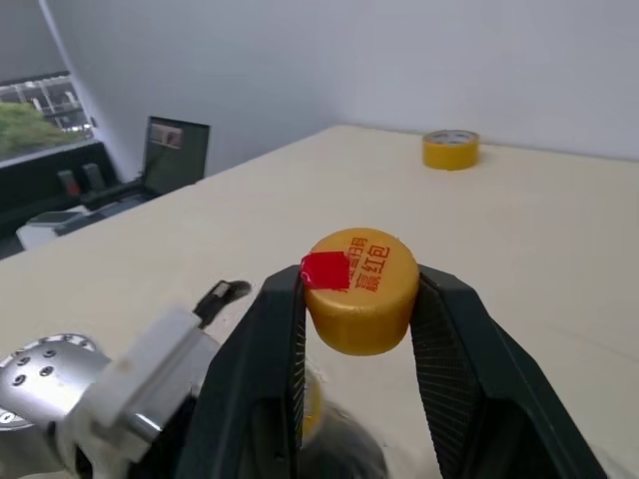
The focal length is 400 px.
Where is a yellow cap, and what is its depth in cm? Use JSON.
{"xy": [364, 274], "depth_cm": 9.1}
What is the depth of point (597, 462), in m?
0.056
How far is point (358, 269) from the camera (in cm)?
9.2
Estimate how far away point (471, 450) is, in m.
0.065
